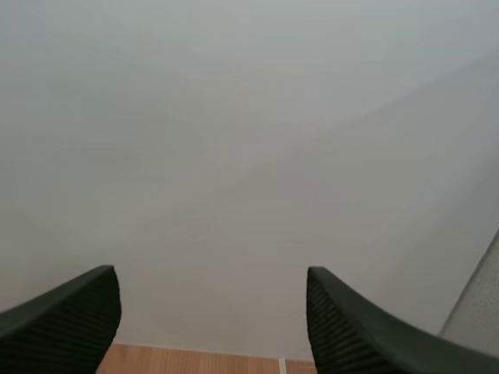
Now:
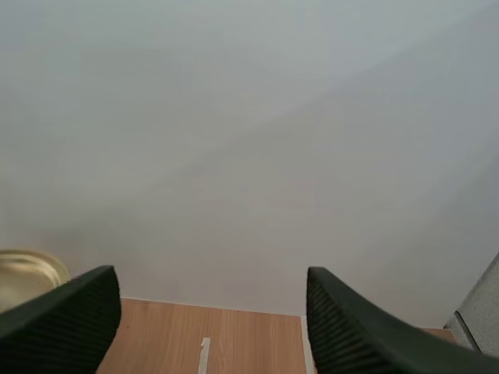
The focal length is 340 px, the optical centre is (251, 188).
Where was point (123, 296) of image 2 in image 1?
hidden
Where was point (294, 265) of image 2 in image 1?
[271, 306]
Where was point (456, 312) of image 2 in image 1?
hidden
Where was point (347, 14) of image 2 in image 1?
[315, 82]
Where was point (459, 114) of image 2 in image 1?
[415, 167]
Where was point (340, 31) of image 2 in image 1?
[309, 95]
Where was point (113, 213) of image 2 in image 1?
[96, 255]
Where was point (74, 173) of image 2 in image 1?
[62, 216]
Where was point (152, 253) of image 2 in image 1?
[133, 295]
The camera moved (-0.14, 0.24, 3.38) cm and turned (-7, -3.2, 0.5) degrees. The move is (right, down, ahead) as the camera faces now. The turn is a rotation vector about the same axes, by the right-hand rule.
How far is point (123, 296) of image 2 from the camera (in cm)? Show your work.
Match in image 1: hidden, so can't triangulate
Estimated depth ≈ 57.7 cm
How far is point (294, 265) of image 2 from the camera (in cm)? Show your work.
Match in image 1: (271, 306)
Lens distortion: small
Corrected for the turn = (271, 306) rotated by (7, 3.2, -0.5) degrees = (290, 261)
Parallax in x = 290 − 294 = -4 px, too small to triangulate
Estimated depth ≈ 52.3 cm
